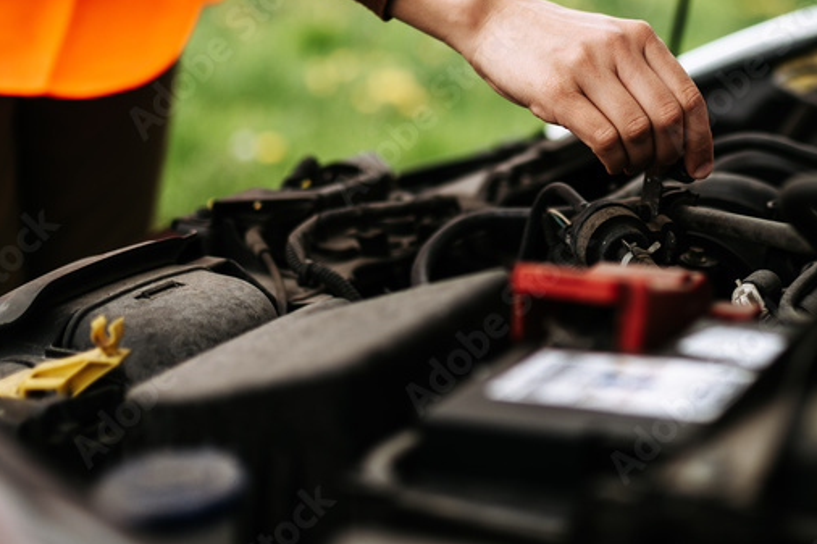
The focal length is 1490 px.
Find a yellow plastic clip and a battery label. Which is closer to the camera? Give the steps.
Yellow plastic clip: pixel (68, 367), depth: about 84.9 cm
Battery label: pixel (625, 384), depth: about 72.2 cm
Depths: 72.2 < 84.9
Answer: battery label
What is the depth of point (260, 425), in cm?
75.0
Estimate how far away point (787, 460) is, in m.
0.652
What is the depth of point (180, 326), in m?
0.915
